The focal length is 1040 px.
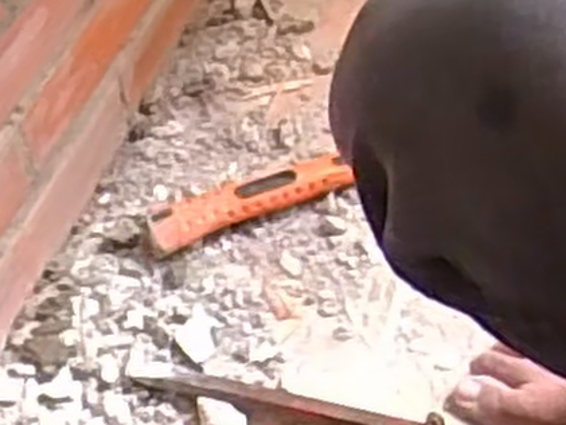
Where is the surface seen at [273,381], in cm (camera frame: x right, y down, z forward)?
(-0.7, 11.3, 70.5)

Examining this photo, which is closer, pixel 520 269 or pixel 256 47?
pixel 520 269

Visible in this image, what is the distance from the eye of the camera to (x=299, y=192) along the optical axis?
30.81 inches

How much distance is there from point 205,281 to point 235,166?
110 mm

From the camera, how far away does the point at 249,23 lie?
0.915 metres

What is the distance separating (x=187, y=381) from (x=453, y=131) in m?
0.379

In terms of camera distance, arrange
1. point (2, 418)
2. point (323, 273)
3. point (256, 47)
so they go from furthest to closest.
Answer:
point (256, 47)
point (323, 273)
point (2, 418)

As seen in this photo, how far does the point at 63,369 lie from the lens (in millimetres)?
702

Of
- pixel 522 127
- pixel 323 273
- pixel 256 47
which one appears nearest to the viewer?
pixel 522 127

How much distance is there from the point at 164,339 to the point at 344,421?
0.453 feet

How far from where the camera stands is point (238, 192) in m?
0.768

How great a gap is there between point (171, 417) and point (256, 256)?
5.61 inches

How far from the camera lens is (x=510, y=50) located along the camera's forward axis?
1.171 ft

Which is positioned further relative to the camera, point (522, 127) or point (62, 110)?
point (62, 110)

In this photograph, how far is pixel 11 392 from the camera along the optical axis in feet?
2.271

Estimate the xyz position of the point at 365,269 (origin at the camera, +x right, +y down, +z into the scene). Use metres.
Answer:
(0.059, 0.041, 0.764)

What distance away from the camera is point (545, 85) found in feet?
1.170

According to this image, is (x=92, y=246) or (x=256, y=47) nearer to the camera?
(x=92, y=246)

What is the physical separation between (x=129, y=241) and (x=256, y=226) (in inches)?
3.72

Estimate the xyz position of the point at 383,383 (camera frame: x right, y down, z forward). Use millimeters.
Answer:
(68, 115, 710)

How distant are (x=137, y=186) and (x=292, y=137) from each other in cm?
13.1

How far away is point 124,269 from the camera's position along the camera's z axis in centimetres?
75.8

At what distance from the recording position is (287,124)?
0.848 m
